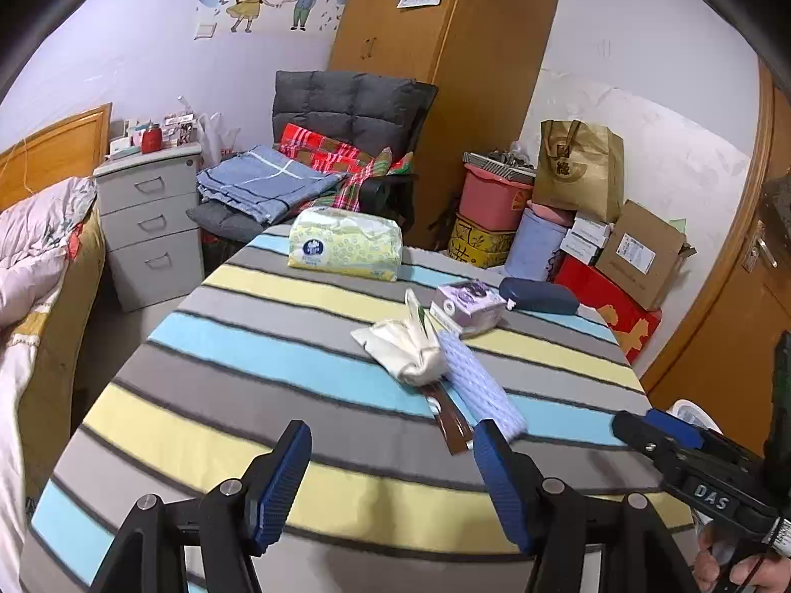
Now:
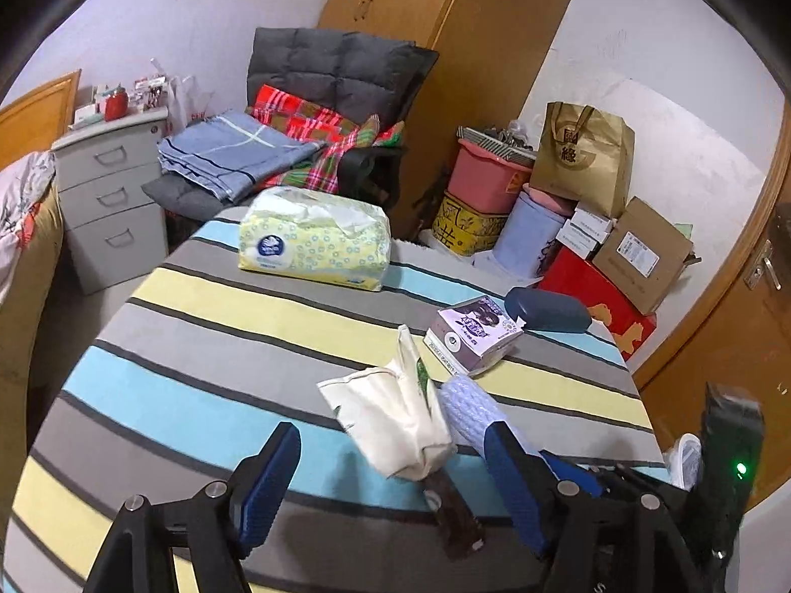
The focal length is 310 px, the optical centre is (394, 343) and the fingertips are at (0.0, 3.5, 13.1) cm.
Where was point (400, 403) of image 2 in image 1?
[409, 340]
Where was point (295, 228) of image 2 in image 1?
[331, 234]
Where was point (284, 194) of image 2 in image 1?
[320, 211]
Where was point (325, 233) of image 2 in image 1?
[353, 237]
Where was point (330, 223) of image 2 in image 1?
[357, 230]
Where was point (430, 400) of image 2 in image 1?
[428, 331]
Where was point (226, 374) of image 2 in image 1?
[284, 328]
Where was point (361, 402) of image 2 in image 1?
[381, 340]
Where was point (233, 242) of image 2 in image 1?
[281, 249]
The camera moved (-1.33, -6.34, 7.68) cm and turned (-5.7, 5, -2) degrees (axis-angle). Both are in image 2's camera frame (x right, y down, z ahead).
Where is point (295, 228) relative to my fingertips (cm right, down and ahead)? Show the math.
In image 1: (331, 234)
Lens distortion: small
With the camera's turn undone = (331, 234) rotated by (5.7, -5, 2) degrees = (304, 192)
Shift in y = 192 - 228 = -36 px
Pixels from centre = 192 - 343 = -151 px
Depth = (focal length · move down - pixels from centre · move ahead) / shift = (310 · (-6.34) - (-151) · 7.68) / (-36) = (-1965.4 - (-1159.68)) / (-36) = -805.72 / (-36) = 22.4 cm
Right of the camera ≈ -7.8 cm
Down from the camera ≈ -9.1 cm
From the fingertips = (right, down, depth) - fingertips = (-7.8, -9.1, 22.4) - (0.0, 3.5, 13.1) = (-7.8, -12.6, 9.3) cm
Between the fingers? no
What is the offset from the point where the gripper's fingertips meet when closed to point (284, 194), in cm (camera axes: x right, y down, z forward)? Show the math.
In image 1: (320, 211)
Lens distortion: too large to triangulate
Depth by eye ≈ 24.3 cm
Right of the camera ≈ -9.9 cm
Down from the camera ≈ -13.4 cm
From the fingertips = (right, down, depth) - fingertips = (-9.9, -13.4, 24.3) - (0.0, 3.5, 13.1) = (-9.9, -16.9, 11.2) cm
Between the fingers? no
